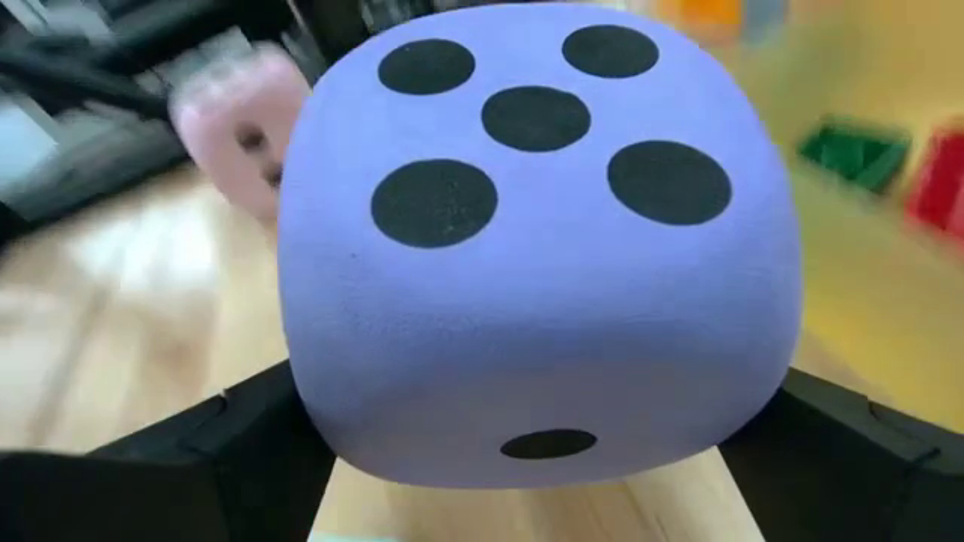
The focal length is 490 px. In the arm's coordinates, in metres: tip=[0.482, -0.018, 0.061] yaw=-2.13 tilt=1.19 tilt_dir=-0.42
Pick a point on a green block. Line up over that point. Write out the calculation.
Green block: at (859, 149)
Going straight down, the gripper lands at: (531, 356)
Gap right in the picture ≈ 0.122 m
Gap up in the picture ≈ 0.100 m
Picture right, in the arm's axes = (cos(yaw), sin(yaw)) = (cos(-2.13), sin(-2.13)) = (-0.531, -0.848)
Picture up, in the arm's axes = (-sin(yaw), cos(yaw)) = (0.848, -0.531)
Move = gap right × picture right + gap up × picture up = 0.122 × (-0.531, -0.848) + 0.100 × (0.848, -0.531) = (0.020, -0.157) m
Target = tip + move = (0.482, -0.018) + (0.020, -0.157) = (0.502, -0.175) m
Length of the move = √(0.020² + (-0.157)²) = 0.158 m
Lined up to begin with (within 0.02 m)? 0.158 ≥ 0.02, so no
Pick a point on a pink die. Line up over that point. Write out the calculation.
Pink die: at (235, 104)
Going straight down, the gripper lands at: (531, 356)
Gap right in the picture ≈ -0.160 m
Gap up in the picture ≈ 0.207 m
Picture right, in the arm's axes = (cos(yaw), sin(yaw)) = (cos(-2.13), sin(-2.13)) = (-0.531, -0.848)
Picture up, in the arm's axes = (-sin(yaw), cos(yaw)) = (0.848, -0.531)
Move = gap right × picture right + gap up × picture up = -0.160 × (-0.531, -0.848) + 0.207 × (0.848, -0.531) = (0.260, 0.026) m
Target = tip + move = (0.482, -0.018) + (0.260, 0.026) = (0.742, 0.008) m
Length of the move = √(0.260² + 0.026²) = 0.261 m
Lined up to begin with (within 0.02 m)? 0.261 ≥ 0.02, so no
